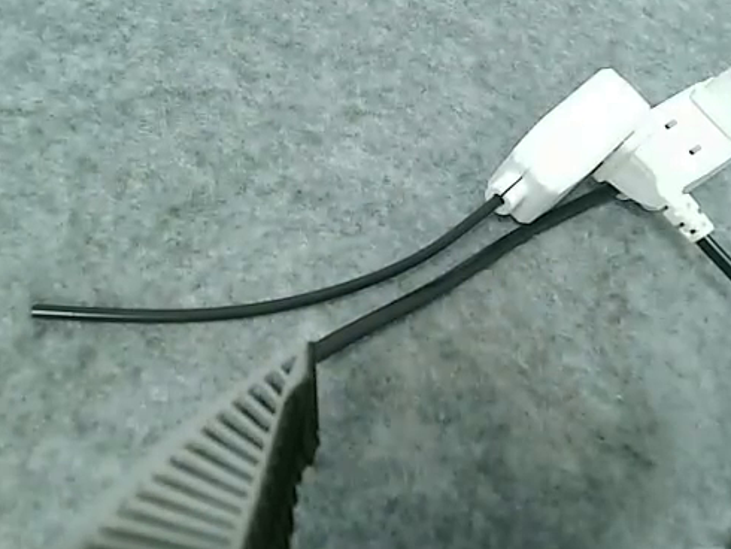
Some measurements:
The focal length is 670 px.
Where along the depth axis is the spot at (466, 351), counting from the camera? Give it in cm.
approx. 19 centimeters
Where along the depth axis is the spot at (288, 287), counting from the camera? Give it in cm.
approx. 18 centimeters
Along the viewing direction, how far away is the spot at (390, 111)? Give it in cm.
approx. 23 centimeters
